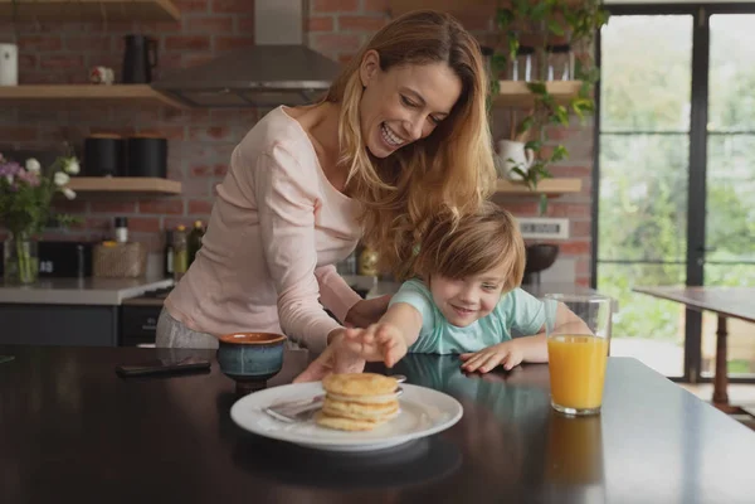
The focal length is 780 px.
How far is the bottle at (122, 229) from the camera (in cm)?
349.6
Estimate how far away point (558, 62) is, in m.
3.37
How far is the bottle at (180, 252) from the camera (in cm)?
355.3
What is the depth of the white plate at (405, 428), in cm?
84.5
